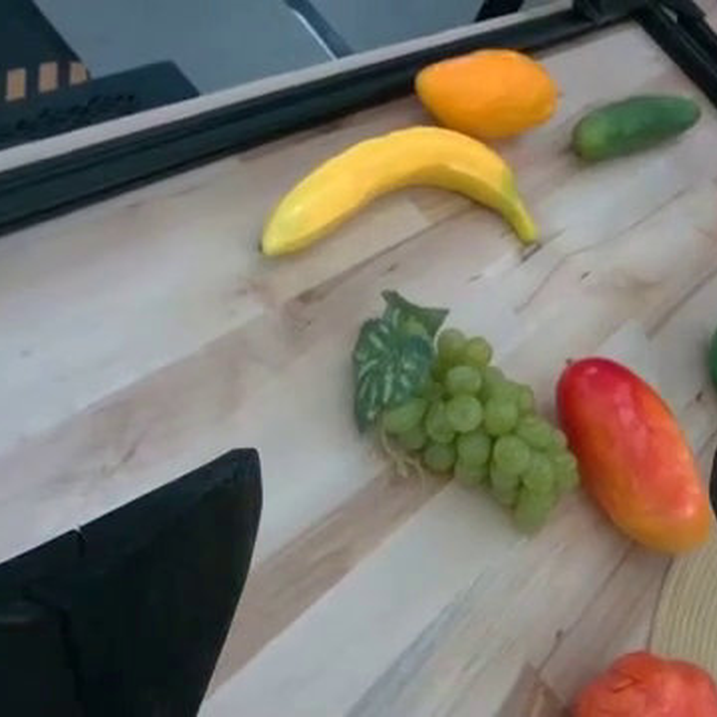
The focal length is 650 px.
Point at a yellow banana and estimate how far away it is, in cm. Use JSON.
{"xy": [419, 156], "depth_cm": 40.2}
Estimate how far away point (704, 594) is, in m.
0.381
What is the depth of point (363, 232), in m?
0.398
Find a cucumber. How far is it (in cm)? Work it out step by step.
Pixel: (636, 122)
Edge pixels: (628, 100), (642, 150)
Apparent size = sqrt((642 - 628)^2 + (150 - 100)^2) = 52 px
Physical size ≈ 4.2 cm
Depth = focal length * physical size / apparent size = 650 * 4.2 / 52 = 52.5 cm
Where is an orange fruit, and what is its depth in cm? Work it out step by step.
Pixel: (486, 90)
Edge pixels: (476, 53), (499, 135)
Apparent size = sqrt((499 - 476)^2 + (135 - 53)^2) = 85 px
Physical size ≈ 5.7 cm
Depth = focal length * physical size / apparent size = 650 * 5.7 / 85 = 43.6 cm
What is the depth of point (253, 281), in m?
0.351
